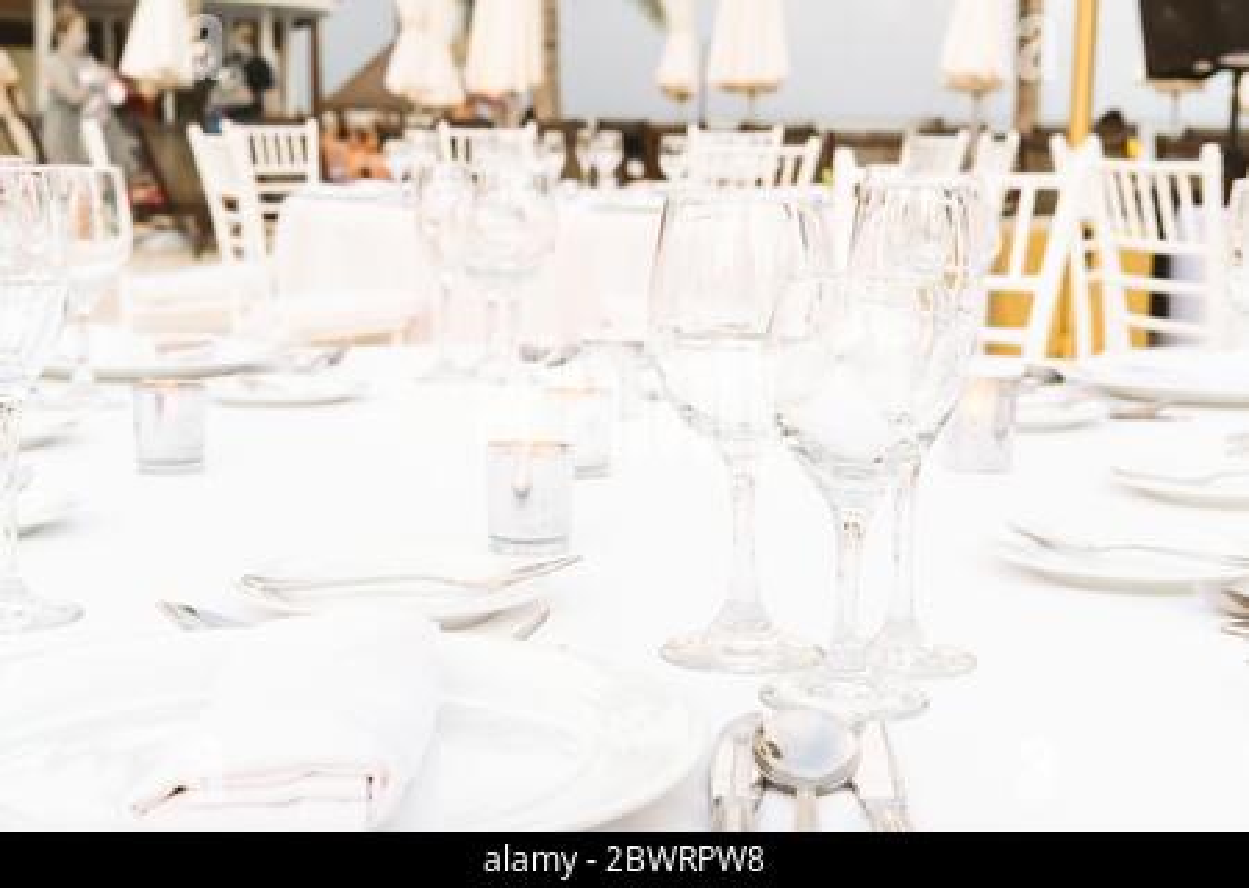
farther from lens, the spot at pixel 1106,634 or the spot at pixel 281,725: the spot at pixel 1106,634
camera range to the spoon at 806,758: 1035mm
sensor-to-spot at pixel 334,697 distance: 1036mm
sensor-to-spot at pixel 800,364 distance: 1150mm
